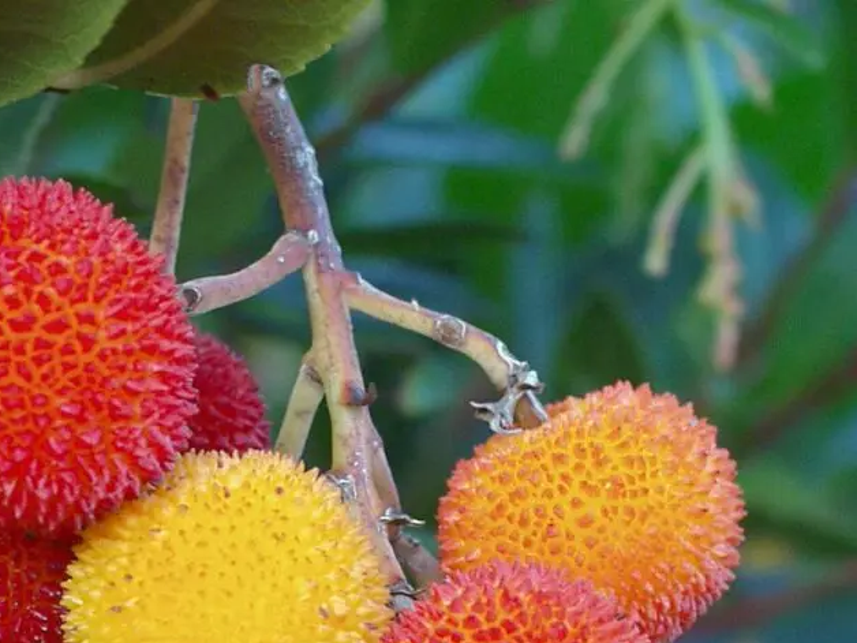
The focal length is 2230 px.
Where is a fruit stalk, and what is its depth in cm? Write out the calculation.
Pixel: (325, 302)
Edges: (259, 64), (390, 584)
Size in pixels = √((390 - 259)² + (584 - 64)²) = 536 px
Actual size ≈ 3.3 cm
Distance = focal length × actual size / size in pixels = 2230 × 3.3 / 536 = 13.7 cm
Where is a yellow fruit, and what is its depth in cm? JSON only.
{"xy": [227, 612], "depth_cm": 12.9}
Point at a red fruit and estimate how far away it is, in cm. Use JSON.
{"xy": [25, 354], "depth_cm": 12.5}
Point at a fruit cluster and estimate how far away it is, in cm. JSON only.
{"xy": [276, 575], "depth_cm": 13.0}
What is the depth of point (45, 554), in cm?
13.6
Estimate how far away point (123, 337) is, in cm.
12.7
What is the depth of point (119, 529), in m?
0.132
